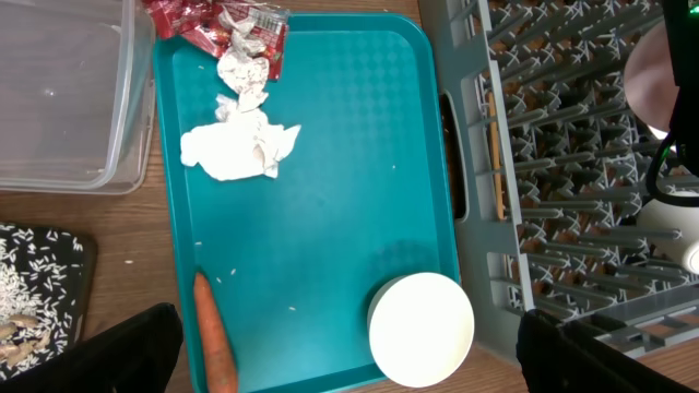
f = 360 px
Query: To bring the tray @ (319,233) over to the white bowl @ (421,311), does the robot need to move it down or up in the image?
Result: Down
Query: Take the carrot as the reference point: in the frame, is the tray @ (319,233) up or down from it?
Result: Up
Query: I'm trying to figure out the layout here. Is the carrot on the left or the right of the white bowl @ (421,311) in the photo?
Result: Left
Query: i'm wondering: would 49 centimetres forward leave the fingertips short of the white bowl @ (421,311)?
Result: Nope
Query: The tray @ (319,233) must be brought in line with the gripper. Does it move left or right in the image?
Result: Right
